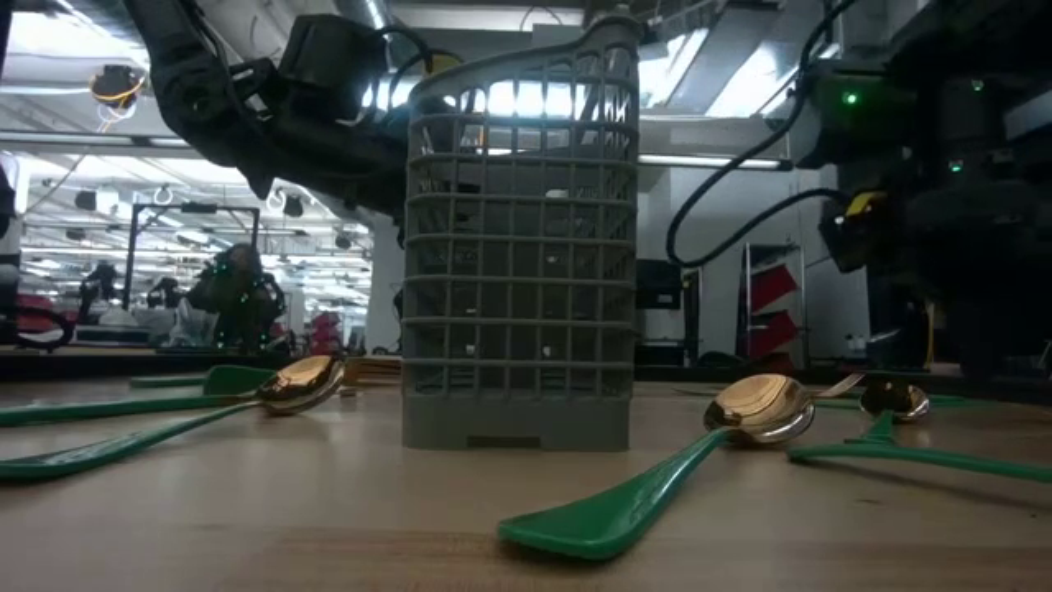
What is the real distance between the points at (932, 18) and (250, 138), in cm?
50.1
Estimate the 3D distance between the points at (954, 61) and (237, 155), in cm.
53.3
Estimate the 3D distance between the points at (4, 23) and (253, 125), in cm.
20.3
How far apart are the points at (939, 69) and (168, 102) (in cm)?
55.7
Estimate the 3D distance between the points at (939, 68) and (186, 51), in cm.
55.0
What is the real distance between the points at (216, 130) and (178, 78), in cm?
4.4
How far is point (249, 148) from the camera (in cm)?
42.2
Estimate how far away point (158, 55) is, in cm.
39.4
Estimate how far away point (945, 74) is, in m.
0.396
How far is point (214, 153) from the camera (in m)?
0.405
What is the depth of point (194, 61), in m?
0.387
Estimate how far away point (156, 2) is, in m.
0.398
